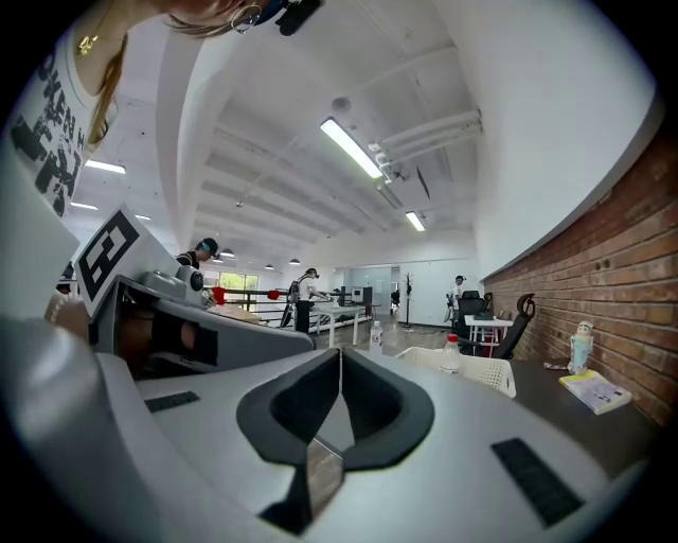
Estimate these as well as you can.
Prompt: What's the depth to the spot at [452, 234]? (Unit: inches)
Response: roughly 172.6in

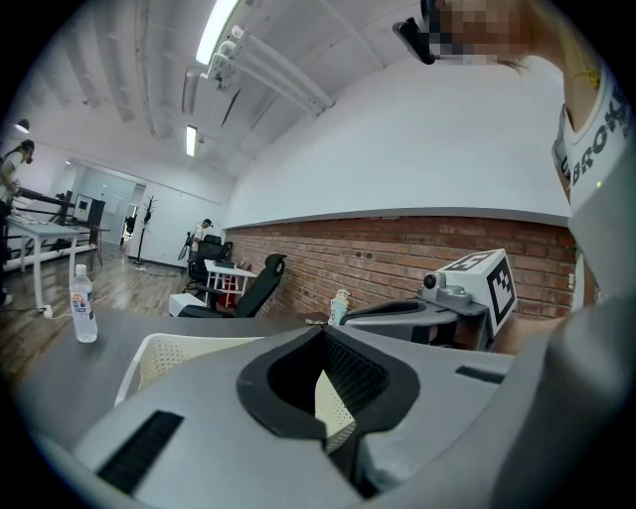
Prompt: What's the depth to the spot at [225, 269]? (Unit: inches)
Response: roughly 67.1in

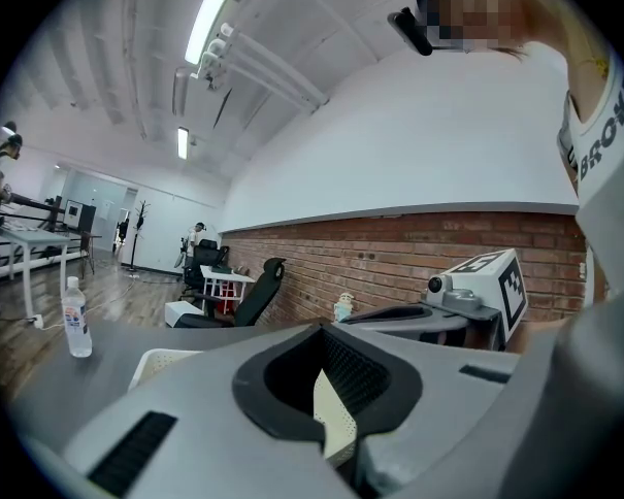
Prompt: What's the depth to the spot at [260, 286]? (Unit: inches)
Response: roughly 49.1in

